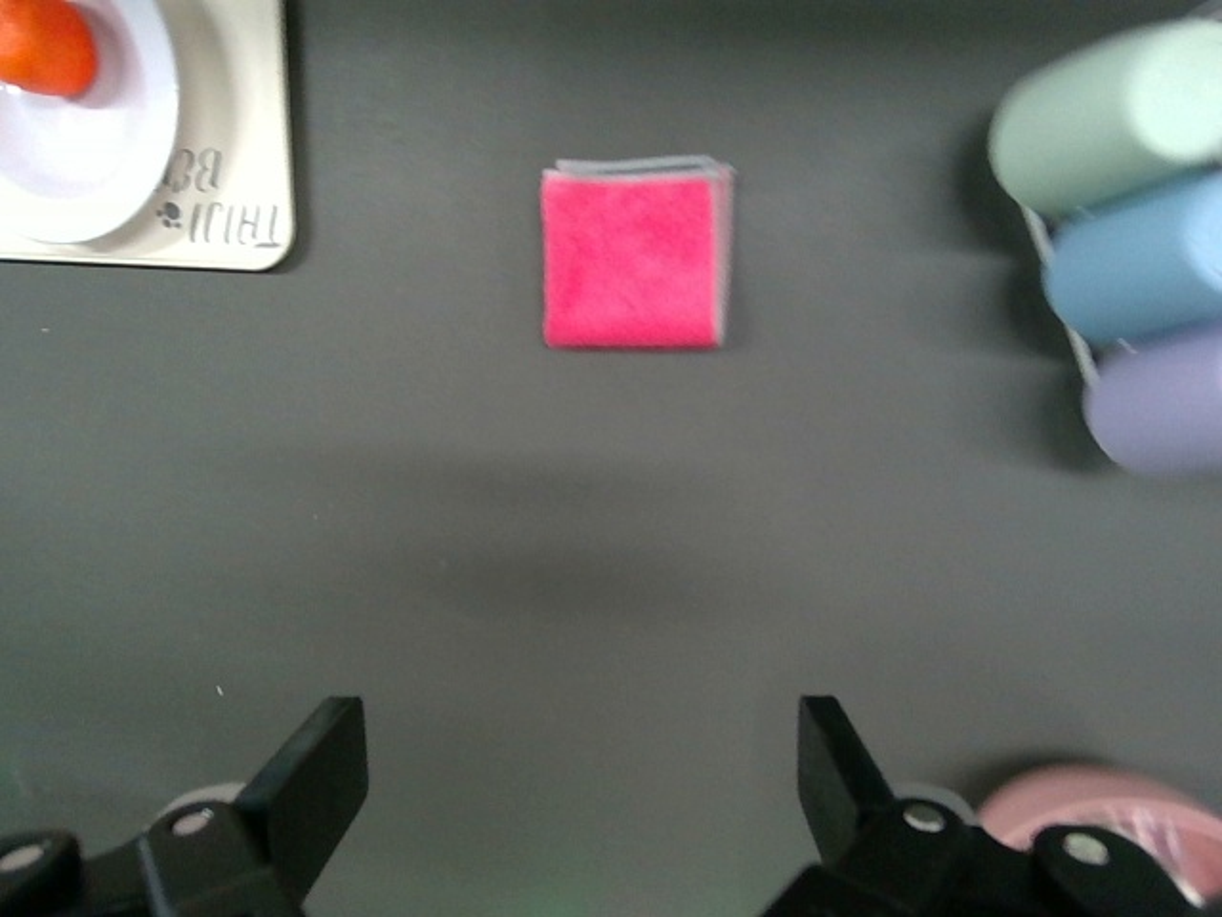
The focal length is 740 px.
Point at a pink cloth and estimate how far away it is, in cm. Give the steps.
Location: (634, 256)
Edge pixels: (543, 252), (732, 252)
Span in the image = 732 - 543 = 189 px
Physical span ≈ 12.5 cm
Distance from the camera = focal length × physical span / span in the image = 740 × 12.5 / 189 = 48.9 cm
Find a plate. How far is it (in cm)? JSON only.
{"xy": [119, 140], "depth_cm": 55.1}
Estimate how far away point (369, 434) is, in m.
0.570
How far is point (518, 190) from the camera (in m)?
0.507
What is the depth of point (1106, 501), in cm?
48.4
